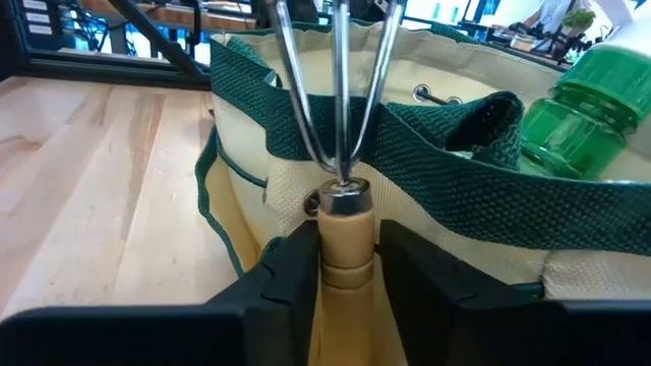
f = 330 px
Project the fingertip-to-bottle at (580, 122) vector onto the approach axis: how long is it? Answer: That'd be 0.033 m.
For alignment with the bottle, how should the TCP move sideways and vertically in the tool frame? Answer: 0.090 m to the right and 0.032 m up, roughly.
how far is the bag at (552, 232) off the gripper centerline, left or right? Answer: Maybe 0.046 m to the right.
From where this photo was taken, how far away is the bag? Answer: Close to 0.081 m.
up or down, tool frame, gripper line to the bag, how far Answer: 0.015 m up in the wrist view.
